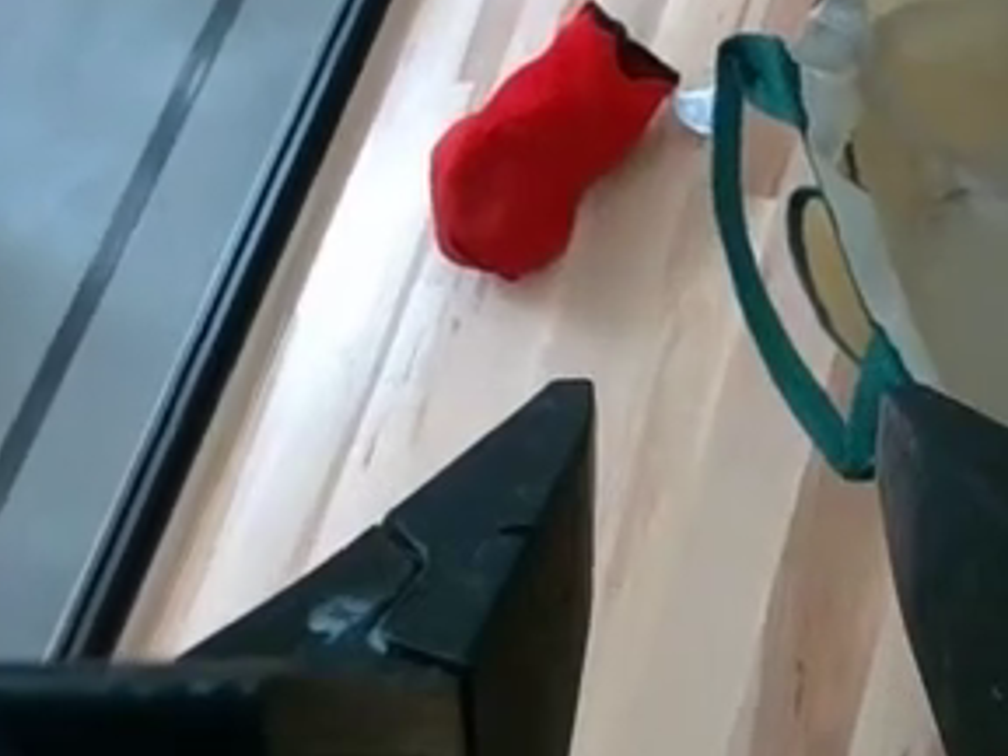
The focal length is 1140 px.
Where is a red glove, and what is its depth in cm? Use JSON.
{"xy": [526, 155], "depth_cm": 51.1}
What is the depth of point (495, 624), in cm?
6.4
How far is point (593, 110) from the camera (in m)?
0.514
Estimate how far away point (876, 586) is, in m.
0.421
